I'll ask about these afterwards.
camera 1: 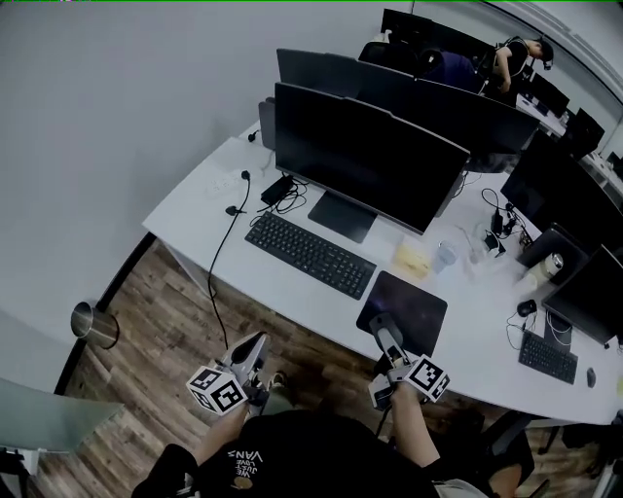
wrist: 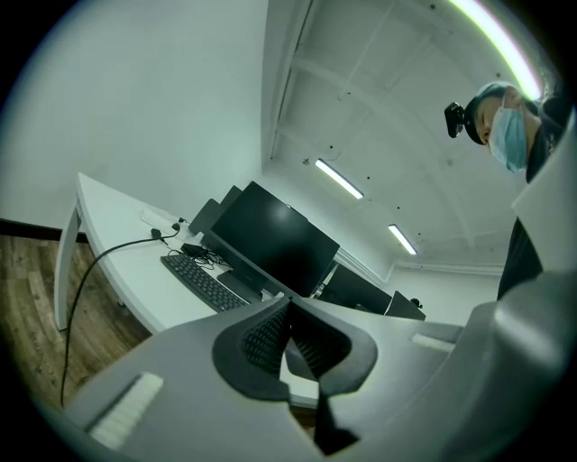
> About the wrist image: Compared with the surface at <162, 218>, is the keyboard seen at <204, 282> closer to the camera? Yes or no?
yes
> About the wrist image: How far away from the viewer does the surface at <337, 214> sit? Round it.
13 feet
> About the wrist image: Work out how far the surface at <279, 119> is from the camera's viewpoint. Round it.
9 feet
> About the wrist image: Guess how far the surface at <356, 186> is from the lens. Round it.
10 feet
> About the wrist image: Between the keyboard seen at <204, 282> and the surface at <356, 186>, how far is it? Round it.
12 feet
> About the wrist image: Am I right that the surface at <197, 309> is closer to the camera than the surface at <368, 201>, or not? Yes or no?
yes
